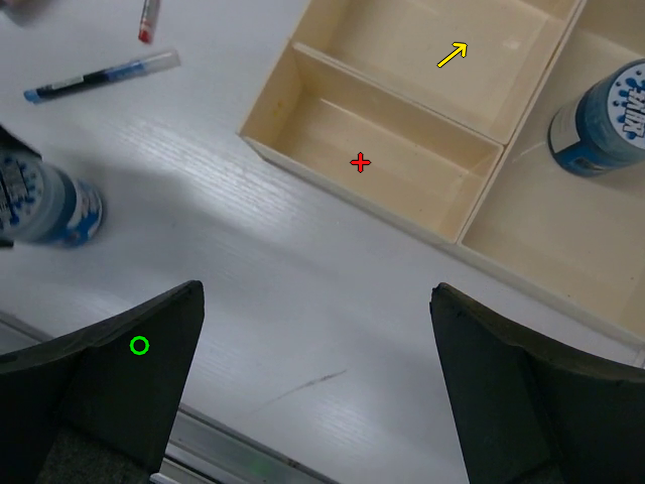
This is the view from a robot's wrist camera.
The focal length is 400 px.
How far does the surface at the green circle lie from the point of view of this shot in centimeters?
Roughly 10.1 cm
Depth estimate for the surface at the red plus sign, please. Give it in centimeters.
Roughly 33.4 cm
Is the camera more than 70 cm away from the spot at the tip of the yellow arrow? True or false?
False
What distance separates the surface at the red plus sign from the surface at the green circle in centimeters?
Roughly 26.1 cm
